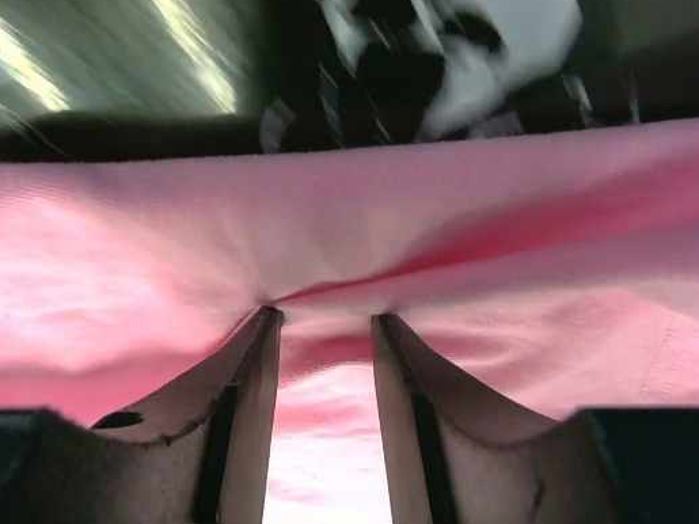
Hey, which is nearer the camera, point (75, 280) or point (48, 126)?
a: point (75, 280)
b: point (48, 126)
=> b
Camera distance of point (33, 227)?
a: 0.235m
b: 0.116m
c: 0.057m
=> b
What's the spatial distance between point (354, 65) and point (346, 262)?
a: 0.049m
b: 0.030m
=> a
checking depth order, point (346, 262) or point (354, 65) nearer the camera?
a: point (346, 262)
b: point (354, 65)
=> b
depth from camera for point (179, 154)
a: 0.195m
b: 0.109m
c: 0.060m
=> b
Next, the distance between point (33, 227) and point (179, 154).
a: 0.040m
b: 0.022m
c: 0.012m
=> a
